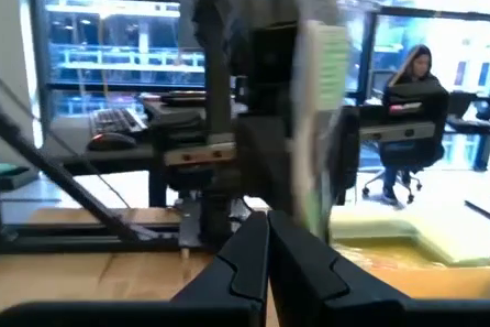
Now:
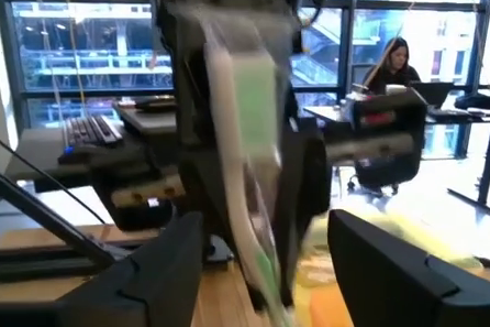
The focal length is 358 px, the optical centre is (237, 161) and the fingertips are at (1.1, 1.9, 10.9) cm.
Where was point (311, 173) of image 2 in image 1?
[345, 146]
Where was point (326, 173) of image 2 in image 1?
[358, 149]
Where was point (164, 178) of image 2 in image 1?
[210, 144]
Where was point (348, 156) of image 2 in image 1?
[377, 136]
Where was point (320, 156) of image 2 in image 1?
[355, 132]
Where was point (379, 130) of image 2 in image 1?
[405, 117]
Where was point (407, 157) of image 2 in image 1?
[428, 143]
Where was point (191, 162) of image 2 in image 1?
[244, 125]
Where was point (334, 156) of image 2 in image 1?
[365, 135]
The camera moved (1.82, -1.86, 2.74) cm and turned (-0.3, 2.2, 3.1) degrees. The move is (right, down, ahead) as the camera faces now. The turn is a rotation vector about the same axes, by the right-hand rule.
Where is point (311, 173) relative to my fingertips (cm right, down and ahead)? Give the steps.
Same point in image 1: (345, 146)
Lens distortion: small
Corrected for the turn = (345, 146) rotated by (0.3, -2.2, -3.1) degrees = (329, 139)
Shift in y = 139 − 173 = -34 px
Pixels from centre = 139 − 161 = -22 px
Depth = (focal length × move down − pixels from centre × move ahead) ÷ shift = (358 × (-1.86) − (-22) × 2.74) ÷ (-34) = (-665.88 − (-60.28)) ÷ (-34) = -605.6 ÷ (-34) = 17.8 cm
Right of the camera = (x − centre x) × depth ÷ focal length = (311 − 237) × 17.8 ÷ 358 = 3.7 cm
Down from the camera = (y − centre y) × depth ÷ focal length = (173 − 161) × 17.8 ÷ 358 = 0.6 cm
From the fingertips = (right, down, depth) − fingertips = (3.7, 0.6, 17.8) − (1.1, 1.9, 10.9) = (2.6, -1.3, 6.9) cm
Would the fingertips close on that exact spot? no
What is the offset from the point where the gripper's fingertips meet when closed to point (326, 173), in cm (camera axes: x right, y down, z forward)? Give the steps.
Same point in image 1: (358, 149)
Lens distortion: small
Corrected for the turn = (358, 149) rotated by (0.3, -2.2, -3.1) degrees = (342, 141)
Shift in y = 141 − 173 = -32 px
Pixels from centre = 141 − 161 = -20 px
Depth = (focal length × move down − pixels from centre × move ahead) ÷ shift = (358 × (-1.86) − (-20) × 2.74) ÷ (-32) = (-665.88 − (-54.8)) ÷ (-32) = -611.08 ÷ (-32) = 19.1 cm
Right of the camera = (x − centre x) × depth ÷ focal length = (326 − 237) × 19.1 ÷ 358 = 4.7 cm
Down from the camera = (y − centre y) × depth ÷ focal length = (173 − 161) × 19.1 ÷ 358 = 0.6 cm
From the fingertips = (right, down, depth) − fingertips = (4.7, 0.6, 19.1) − (1.1, 1.9, 10.9) = (3.6, -1.3, 8.2) cm
Would the fingertips close on that exact spot? no
